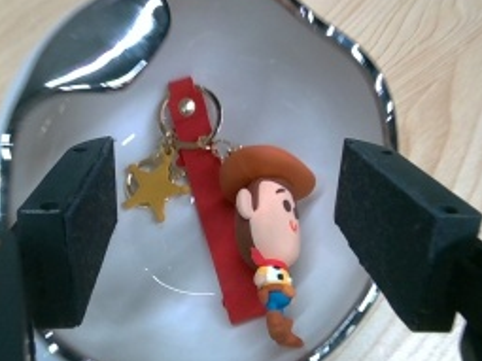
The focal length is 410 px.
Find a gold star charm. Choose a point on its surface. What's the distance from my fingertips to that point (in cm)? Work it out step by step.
Where the fingertips would meet: at (222, 173), depth ≈ 11.4 cm
Gold star charm: at (152, 188), depth ≈ 18.3 cm
Ahead = object depth - fingertip depth = 18.3 - 11.4 = 6.9 cm
Right of the fingertips ≈ -2.5 cm
Down from the fingertips ≈ 1.1 cm
Distance = √(ahead² + right² + down²) = √(6.9² + (-2.5)² + 1.1²) = 7.4 cm
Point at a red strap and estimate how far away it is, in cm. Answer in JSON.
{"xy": [191, 125], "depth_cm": 18.7}
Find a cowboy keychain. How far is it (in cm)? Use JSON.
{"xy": [250, 180], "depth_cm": 15.8}
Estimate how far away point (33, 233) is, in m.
0.070
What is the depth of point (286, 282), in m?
0.135
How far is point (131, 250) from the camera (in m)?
0.180
